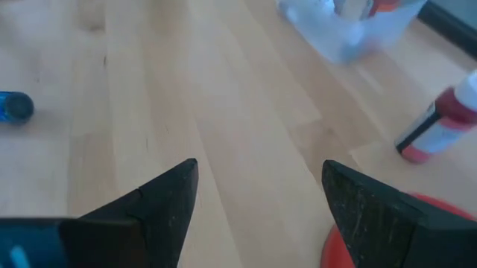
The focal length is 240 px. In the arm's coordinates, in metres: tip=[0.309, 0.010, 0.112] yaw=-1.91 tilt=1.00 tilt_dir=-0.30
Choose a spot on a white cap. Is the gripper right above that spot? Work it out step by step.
White cap: at (466, 89)
Where the gripper would land: (257, 238)
Error right in the picture ~ 0.159 m
Error up in the picture ~ 0.082 m
Picture right, in the arm's axes = (cos(yaw), sin(yaw)) = (cos(-1.91), sin(-1.91)) = (-0.333, -0.943)
Picture up, in the arm's axes = (-sin(yaw), cos(yaw)) = (0.943, -0.333)
Move = error right * picture right + error up * picture up = 0.159 * (-0.333, -0.943) + 0.082 * (0.943, -0.333) = (0.024, -0.177) m
New position = tip + move = (0.309, 0.010) + (0.024, -0.177) = (0.333, -0.167) m
Length of the move = sqrt(0.024**2 + (-0.177)**2) = 0.179 m
Lined up (within 0.02 m)? 0.179 >= 0.02, so no
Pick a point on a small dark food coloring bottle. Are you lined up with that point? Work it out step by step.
Small dark food coloring bottle: at (17, 107)
Where the gripper would land: (257, 238)
Error right in the picture ~ -0.267 m
Error up in the picture ~ 0.132 m
Picture right, in the arm's axes = (cos(yaw), sin(yaw)) = (cos(-1.91), sin(-1.91)) = (-0.333, -0.943)
Picture up, in the arm's axes = (-sin(yaw), cos(yaw)) = (0.943, -0.333)
Move = error right * picture right + error up * picture up = -0.267 * (-0.333, -0.943) + 0.132 * (0.943, -0.333) = (0.213, 0.208) m
New position = tip + move = (0.309, 0.010) + (0.213, 0.208) = (0.522, 0.218) m
Length of the move = sqrt(0.213**2 + 0.208**2) = 0.298 m
Lined up (within 0.02 m)? 0.298 >= 0.02, so no
